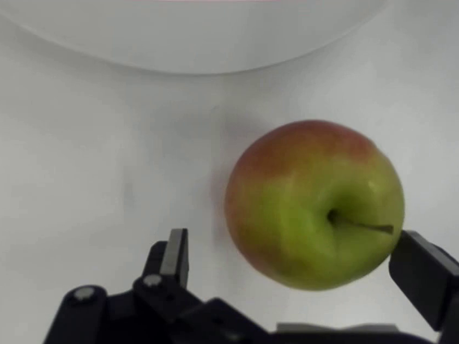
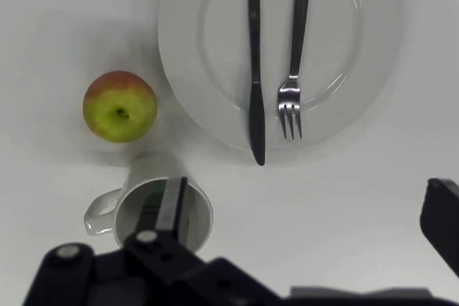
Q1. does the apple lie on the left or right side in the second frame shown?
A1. left

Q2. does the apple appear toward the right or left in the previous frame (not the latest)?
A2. right

